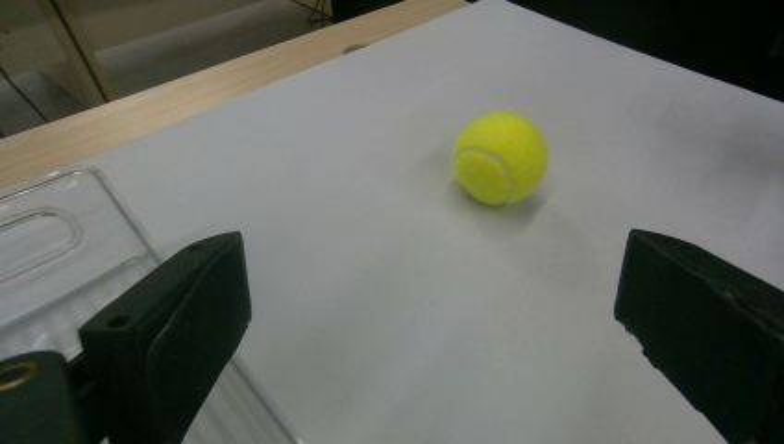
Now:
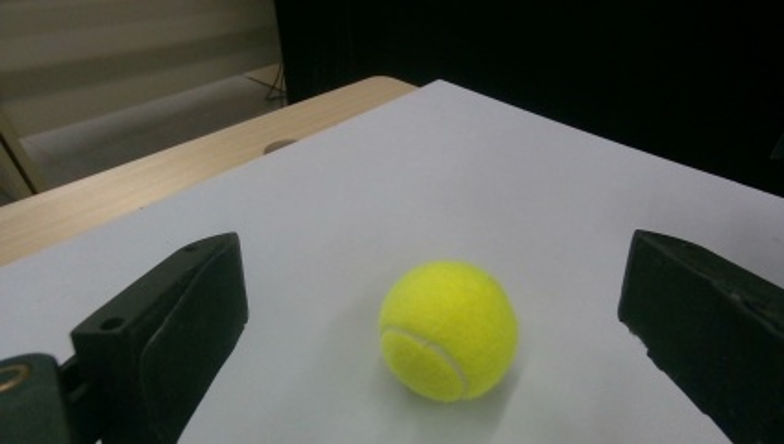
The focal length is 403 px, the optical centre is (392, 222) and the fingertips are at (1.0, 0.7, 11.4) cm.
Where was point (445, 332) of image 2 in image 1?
[502, 148]
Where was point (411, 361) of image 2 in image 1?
[477, 169]
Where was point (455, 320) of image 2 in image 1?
[509, 141]
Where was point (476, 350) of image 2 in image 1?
[520, 161]
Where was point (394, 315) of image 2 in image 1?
[466, 142]
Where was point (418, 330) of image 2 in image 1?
[484, 148]
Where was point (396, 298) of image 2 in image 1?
[468, 132]
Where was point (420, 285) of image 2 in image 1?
[485, 122]
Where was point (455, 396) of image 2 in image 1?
[503, 195]
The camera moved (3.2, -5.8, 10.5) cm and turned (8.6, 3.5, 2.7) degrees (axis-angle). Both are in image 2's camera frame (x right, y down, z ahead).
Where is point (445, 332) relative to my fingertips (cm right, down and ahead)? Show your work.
Same point in image 1: (502, 148)
Lens distortion: small
Without the rotation = (502, 148) rotated by (-8.6, -3.5, -2.7) degrees = (472, 206)
Shift in y = 206 - 332 = -126 px
Pixels from centre = 206 - 222 = -16 px
Depth = (focal length · move down - pixels from centre · move ahead) / shift = (403 · (-5.8) - (-16) · 10.5) / (-126) = (-2337.4 - (-168)) / (-126) = -2169.4 / (-126) = 17.2 cm
Right of the camera = (x - centre x) · depth / focal length = (445 - 392) · 17.2 / 403 = 2.3 cm
Down from the camera = (y - centre y) · depth / focal length = (332 - 222) · 17.2 / 403 = 4.7 cm
Offset = (right, down, depth) - fingertips = (2.3, 4.7, 17.2) - (1.0, 0.7, 11.4) = (1.3, 4.0, 5.8) cm
Would closing now pinch that exact spot? no
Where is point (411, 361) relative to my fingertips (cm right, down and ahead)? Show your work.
Same point in image 1: (477, 169)
Lens distortion: small
Without the rotation = (477, 169) rotated by (-8.6, -3.5, -2.7) degrees = (450, 227)
Shift in y = 227 - 361 = -134 px
Pixels from centre = 227 - 222 = 5 px
Depth = (focal length · move down - pixels from centre · move ahead) / shift = (403 · (-5.8) - 5 · 10.5) / (-134) = (-2337.4 - 52.5) / (-134) = -2389.9 / (-134) = 17.8 cm
Right of the camera = (x - centre x) · depth / focal length = (411 - 392) · 17.8 / 403 = 0.8 cm
Down from the camera = (y - centre y) · depth / focal length = (361 - 222) · 17.8 / 403 = 6.1 cm
Offset = (right, down, depth) - fingertips = (0.8, 6.1, 17.8) - (1.0, 0.7, 11.4) = (-0.2, 5.4, 6.4) cm
Would closing now pinch that exact spot? no
